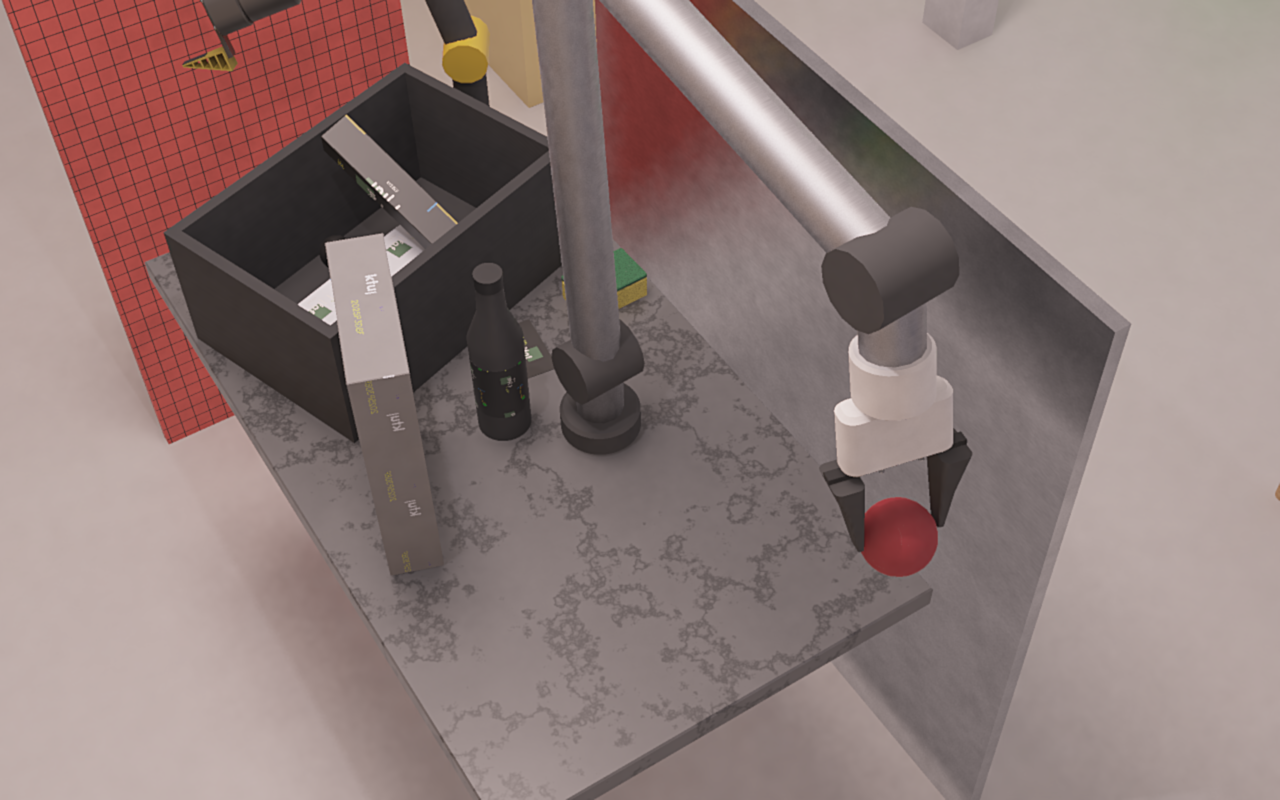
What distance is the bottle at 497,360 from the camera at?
1.67 m

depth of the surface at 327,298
1.79 m

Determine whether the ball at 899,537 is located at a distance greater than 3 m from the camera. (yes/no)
no

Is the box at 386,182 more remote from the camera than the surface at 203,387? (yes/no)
no

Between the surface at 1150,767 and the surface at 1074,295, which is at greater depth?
the surface at 1150,767

